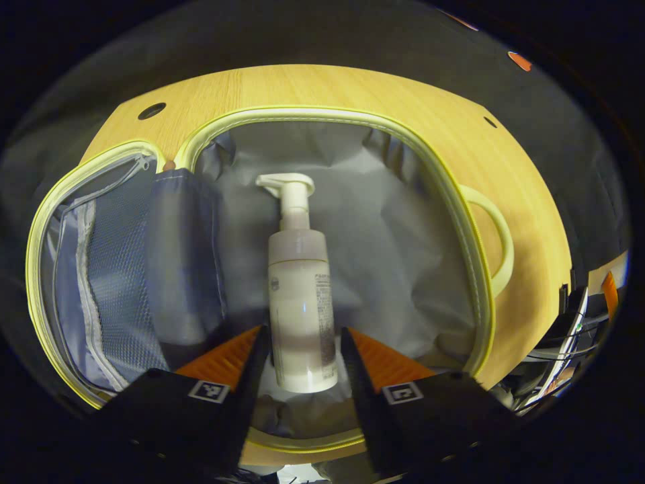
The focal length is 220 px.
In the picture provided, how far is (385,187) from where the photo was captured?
0.698ft

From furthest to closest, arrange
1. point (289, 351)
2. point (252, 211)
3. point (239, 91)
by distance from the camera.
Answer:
point (239, 91) → point (252, 211) → point (289, 351)

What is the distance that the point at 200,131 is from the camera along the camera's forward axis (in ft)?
0.462

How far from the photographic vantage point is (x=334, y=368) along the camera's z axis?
4.88 inches

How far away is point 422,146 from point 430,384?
0.693ft

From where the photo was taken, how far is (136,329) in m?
0.118

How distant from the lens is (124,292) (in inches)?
4.85

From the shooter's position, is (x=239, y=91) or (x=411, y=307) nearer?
(x=411, y=307)

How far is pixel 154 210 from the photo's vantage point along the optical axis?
119mm

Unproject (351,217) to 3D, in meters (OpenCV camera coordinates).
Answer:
(0.029, -0.028, 0.215)

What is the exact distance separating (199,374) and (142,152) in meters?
0.222

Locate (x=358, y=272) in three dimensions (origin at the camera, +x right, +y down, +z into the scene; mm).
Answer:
(35, 33, 204)

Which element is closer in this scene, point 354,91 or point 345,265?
point 345,265

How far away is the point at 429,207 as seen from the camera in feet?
0.625

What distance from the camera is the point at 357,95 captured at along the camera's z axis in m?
0.308

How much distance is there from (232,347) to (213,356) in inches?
0.61

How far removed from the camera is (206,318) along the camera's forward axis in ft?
0.396

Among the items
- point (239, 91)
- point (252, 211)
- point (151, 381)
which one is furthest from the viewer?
point (239, 91)

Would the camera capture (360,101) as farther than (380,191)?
Yes

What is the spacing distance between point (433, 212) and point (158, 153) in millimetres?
269

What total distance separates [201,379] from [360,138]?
245mm

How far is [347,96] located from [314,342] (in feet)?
1.358

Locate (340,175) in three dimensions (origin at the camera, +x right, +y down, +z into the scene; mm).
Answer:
(20, -81, 221)
